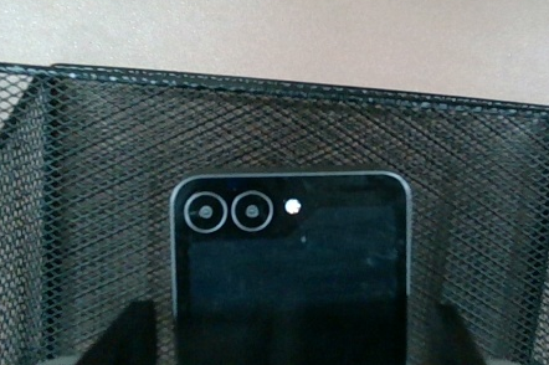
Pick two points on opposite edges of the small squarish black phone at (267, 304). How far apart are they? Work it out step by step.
Actual span: about 7.2 cm
Endpoints: (174, 308), (406, 300)
Span in the image = sqrt((406 - 174)^2 + (308 - 300)^2) = 232 px
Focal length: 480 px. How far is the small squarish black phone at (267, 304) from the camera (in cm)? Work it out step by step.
Depth = focal length * actual span / span in the image = 480 * 7.2 / 232 = 14.9 cm
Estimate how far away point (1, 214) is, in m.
0.187
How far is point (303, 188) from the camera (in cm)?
14.6
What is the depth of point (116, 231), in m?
0.224
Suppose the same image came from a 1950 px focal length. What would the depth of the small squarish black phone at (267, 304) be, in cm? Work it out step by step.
Depth = focal length * actual span / span in the image = 1950 * 7.2 / 232 = 60.5 cm
